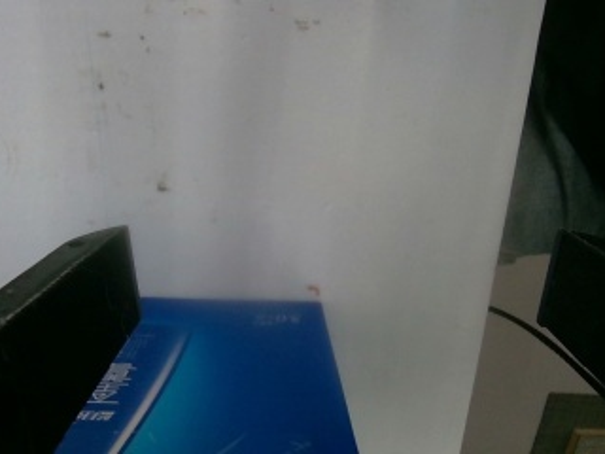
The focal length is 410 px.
Give the 3D distance separating the spot at pixel (231, 120) and the spot at pixel (386, 307). Use cm. Format: JSON
Answer:
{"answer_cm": 18.7}
Please report the distance between the lens and the spot at pixel (575, 97). Use cm. Format: JSON
Answer:
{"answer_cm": 35.7}
The spot at pixel (441, 244) closer than 21 centimeters to the lens? Format: JSON
Answer:
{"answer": false}
Camera distance of the spot at pixel (231, 120) (cm)? Format: JSON
Answer:
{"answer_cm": 28.0}
how far away is the spot at pixel (123, 413) from the camera in this shot
Use cm. Format: JSON
Answer:
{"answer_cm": 19.7}
